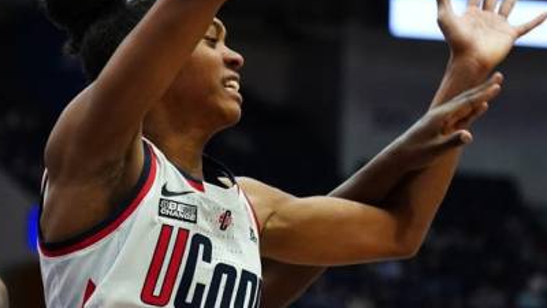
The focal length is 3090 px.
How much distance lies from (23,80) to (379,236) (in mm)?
43247

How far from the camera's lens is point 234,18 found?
51611mm

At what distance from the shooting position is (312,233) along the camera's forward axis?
270 inches

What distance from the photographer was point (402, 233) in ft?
22.8

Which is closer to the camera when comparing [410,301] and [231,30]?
[410,301]

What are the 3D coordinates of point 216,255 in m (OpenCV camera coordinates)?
(-0.11, 0.19, 5.94)

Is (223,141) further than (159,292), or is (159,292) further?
(223,141)

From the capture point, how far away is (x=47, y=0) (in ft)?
20.8

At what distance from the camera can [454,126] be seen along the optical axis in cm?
674

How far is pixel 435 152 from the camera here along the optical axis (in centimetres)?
675

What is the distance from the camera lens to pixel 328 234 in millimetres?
6874

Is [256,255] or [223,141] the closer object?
[256,255]

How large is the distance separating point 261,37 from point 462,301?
32.1 ft

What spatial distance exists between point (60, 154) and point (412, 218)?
142 cm

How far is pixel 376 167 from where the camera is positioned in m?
7.01

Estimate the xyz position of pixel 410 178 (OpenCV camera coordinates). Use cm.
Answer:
(31, 6, 700)

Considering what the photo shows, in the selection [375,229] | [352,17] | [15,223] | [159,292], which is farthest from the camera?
[352,17]

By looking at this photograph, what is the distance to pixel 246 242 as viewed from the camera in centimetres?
616

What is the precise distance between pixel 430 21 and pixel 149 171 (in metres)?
44.0

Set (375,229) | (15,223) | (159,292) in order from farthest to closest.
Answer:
(15,223) > (375,229) > (159,292)

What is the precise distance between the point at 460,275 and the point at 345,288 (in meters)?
2.42

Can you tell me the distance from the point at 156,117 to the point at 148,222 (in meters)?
0.55

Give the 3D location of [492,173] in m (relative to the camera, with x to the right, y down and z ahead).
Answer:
(3.70, 0.32, 52.02)
